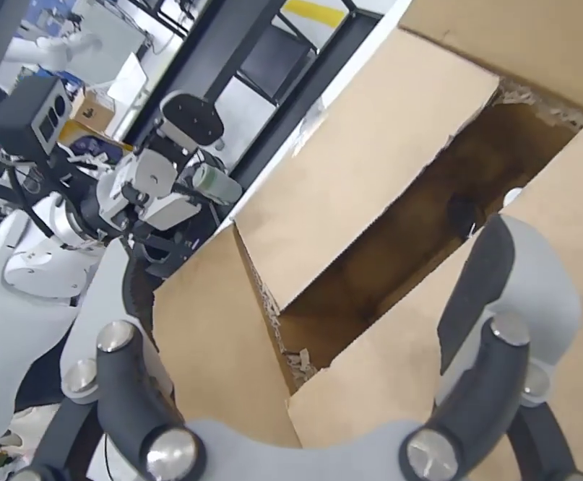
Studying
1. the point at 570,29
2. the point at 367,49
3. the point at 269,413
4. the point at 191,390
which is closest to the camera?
the point at 570,29

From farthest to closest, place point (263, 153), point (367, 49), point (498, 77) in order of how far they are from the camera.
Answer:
point (263, 153) > point (367, 49) > point (498, 77)

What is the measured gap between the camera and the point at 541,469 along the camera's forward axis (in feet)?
0.228

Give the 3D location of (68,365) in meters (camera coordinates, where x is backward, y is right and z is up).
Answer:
(-0.086, -0.050, -0.029)

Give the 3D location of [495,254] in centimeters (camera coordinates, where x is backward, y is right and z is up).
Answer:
(-8.6, 5.2, -0.5)

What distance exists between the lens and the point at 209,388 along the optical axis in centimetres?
28.3

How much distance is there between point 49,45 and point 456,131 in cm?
156.0

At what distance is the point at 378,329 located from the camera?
204 mm

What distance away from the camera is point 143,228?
29.5 cm

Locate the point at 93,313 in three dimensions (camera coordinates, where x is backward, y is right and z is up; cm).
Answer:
(-9.6, -5.0, -1.9)

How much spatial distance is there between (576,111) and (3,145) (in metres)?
0.376

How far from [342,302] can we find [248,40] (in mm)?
526

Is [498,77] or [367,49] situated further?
[367,49]

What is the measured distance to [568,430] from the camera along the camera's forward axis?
133mm

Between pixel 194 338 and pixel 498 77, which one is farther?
pixel 194 338

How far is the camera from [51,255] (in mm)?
357

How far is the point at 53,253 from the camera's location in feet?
1.169

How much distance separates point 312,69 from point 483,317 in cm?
112.9

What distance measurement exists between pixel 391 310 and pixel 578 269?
94 mm

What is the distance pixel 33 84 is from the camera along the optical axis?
0.271 meters

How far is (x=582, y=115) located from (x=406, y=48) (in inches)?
5.57

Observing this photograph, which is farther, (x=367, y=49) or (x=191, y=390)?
(x=367, y=49)

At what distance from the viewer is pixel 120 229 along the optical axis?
12.50 inches
